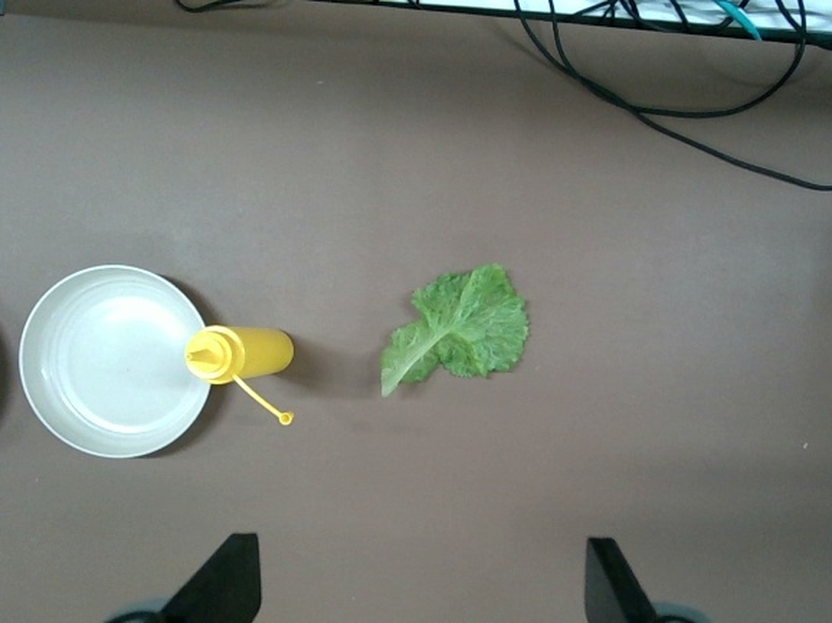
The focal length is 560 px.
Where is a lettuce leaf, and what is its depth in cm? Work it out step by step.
Position in the image: (471, 330)
Edges: (392, 339), (526, 312)
Apparent span = √((526 - 392)² + (339 - 312)²) = 137 px
Physical span ≈ 14.2 cm
Distance from the camera = focal length · physical span / apparent span = 560 · 14.2 / 137 = 58.0 cm
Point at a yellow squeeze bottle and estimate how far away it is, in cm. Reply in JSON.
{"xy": [222, 353], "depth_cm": 43.8}
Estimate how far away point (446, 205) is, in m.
0.59
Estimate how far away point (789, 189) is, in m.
0.58
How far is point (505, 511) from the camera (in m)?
0.60
